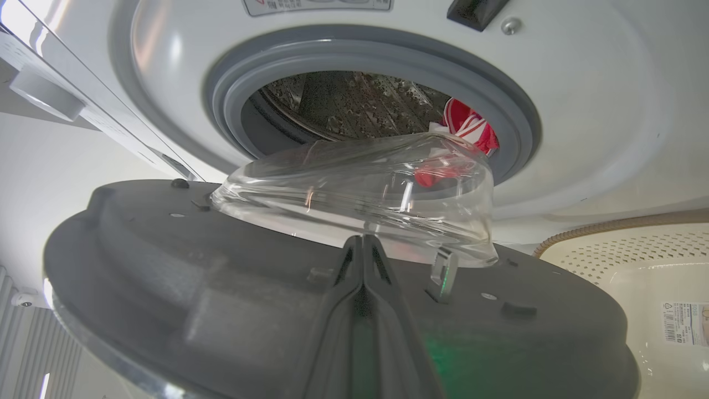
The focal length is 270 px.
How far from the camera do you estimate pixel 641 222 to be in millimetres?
327

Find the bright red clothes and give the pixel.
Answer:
[471,127]

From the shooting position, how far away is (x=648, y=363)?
333 millimetres

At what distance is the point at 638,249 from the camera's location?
0.347 metres

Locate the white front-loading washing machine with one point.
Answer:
(581, 111)

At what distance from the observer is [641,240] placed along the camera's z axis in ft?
1.114
